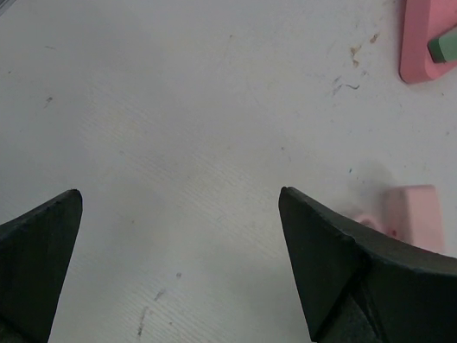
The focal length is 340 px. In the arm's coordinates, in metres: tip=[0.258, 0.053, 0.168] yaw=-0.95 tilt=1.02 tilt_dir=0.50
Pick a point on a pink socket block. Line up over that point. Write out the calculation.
Pink socket block: pixel (412, 206)
Where the gripper would land: (156, 195)
Offset right in the picture ≈ 0.264 m
Offset up in the picture ≈ -0.013 m
Picture right, in the arm's axes = (cos(yaw), sin(yaw)) = (cos(-0.95), sin(-0.95)) = (0.582, -0.813)
Picture up, in the arm's axes = (-sin(yaw), cos(yaw)) = (0.813, 0.582)
Move = offset right · picture right + offset up · picture up = 0.264 · (0.582, -0.813) + (-0.013) · (0.813, 0.582) = (0.143, -0.222) m
Target = tip + move = (0.258, 0.053) + (0.143, -0.222) = (0.401, -0.169) m
Distance to move = √(0.143² + (-0.222)²) = 0.264 m
Lined up already (within 0.02 m)? 0.264 ≥ 0.02, so no
